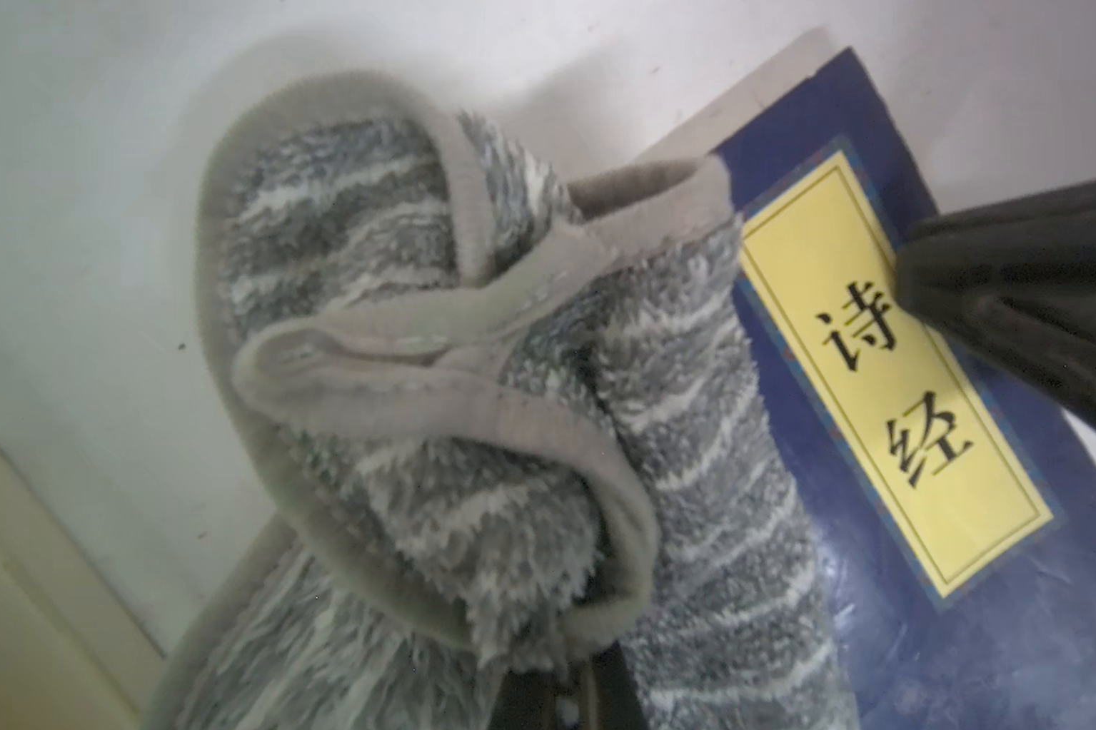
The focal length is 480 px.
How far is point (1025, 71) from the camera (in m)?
0.105
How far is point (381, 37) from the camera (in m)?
0.089
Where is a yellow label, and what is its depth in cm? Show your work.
Location: (893, 403)
Opposite edges: (778, 186), (993, 562)
Size in pixels = √((993 - 778)² + (562 - 186)²) = 433 px
Actual size ≈ 9.7 cm
Depth = focal length × actual size / size in pixels = 480 × 9.7 / 433 = 10.8 cm
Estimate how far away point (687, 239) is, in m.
0.076
